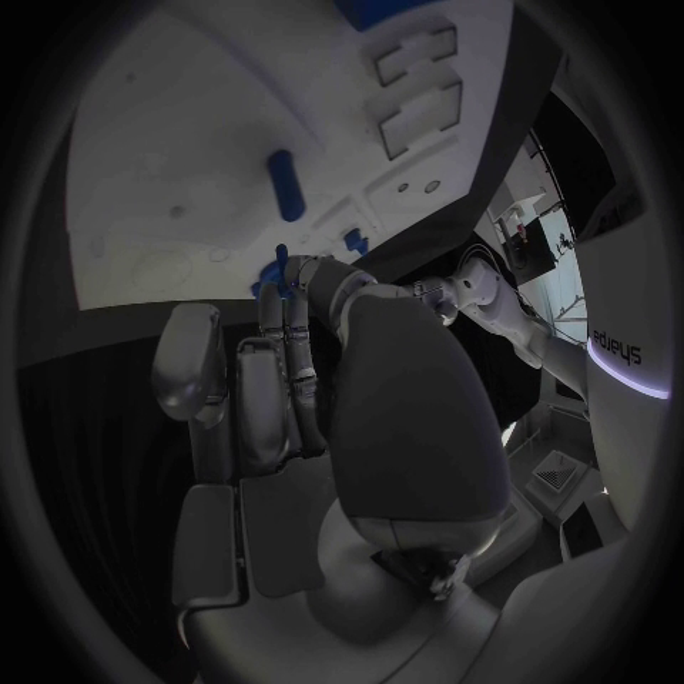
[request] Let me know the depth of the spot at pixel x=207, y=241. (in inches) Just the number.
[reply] 5.1
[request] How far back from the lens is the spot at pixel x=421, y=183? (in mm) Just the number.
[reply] 185
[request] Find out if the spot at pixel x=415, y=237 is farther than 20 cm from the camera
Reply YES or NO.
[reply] YES
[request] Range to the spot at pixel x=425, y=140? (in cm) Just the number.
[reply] 12.5
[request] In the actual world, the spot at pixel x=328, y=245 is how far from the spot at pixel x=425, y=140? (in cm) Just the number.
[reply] 16.0
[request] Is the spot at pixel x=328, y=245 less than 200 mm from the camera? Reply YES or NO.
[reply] NO
